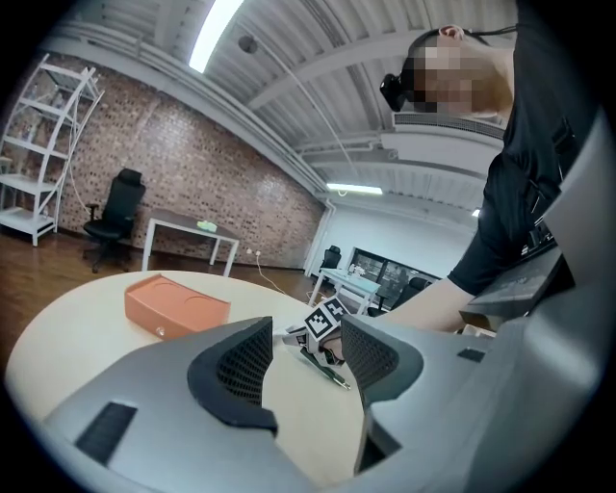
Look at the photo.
depth of the spot at pixel [239, 194] - 246 centimeters.
the spot at pixel [343, 120] to the spot at pixel [378, 160] straight line - 83 centimeters.
d(the spot at pixel [343, 172], the spot at pixel [381, 259]) - 252 centimeters.
the spot at pixel [343, 120] range from camera - 177 centimeters.
camera range to the spot at pixel [343, 172] - 334 centimeters.
nearer of the spot at pixel [378, 160] and the spot at pixel [289, 341] - The spot at pixel [289, 341].
true distance the spot at pixel [289, 341] to the spot at pixel [304, 134] - 313 centimeters.
the spot at pixel [381, 259] camera range - 376 centimeters.
